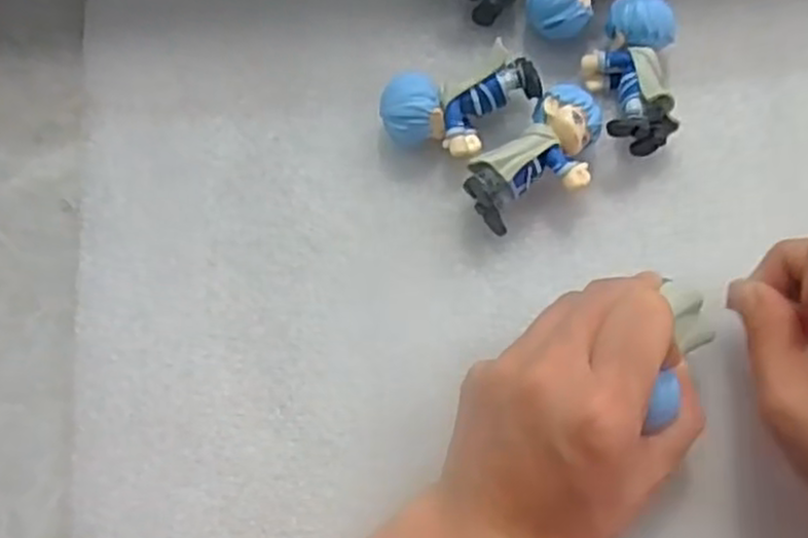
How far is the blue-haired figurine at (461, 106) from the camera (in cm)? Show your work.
Edges: (385, 133), (540, 78)
Actual span ≈ 6.6 cm
Apparent span = √((540 - 385)² + (133 - 78)²) = 164 px
Focal length ≈ 790 px
Depth = focal length × actual span / apparent span = 790 × 6.6 / 164 = 31.8 cm
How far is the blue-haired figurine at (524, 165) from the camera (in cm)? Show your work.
Edges: (480, 216), (599, 105)
Actual span ≈ 6.5 cm
Apparent span = √((599 - 480)² + (216 - 105)²) = 163 px
Depth = focal length × actual span / apparent span = 790 × 6.5 / 163 = 31.5 cm
